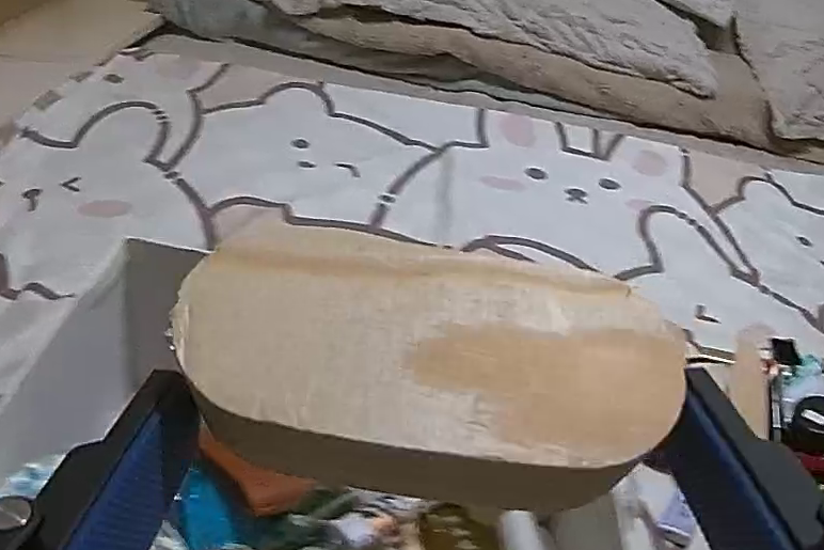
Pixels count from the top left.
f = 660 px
Where in the image can you see an oval wooden block?
Answer:
(x=430, y=365)
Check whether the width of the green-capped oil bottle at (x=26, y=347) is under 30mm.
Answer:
green-capped oil bottle not found
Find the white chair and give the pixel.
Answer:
not in the image
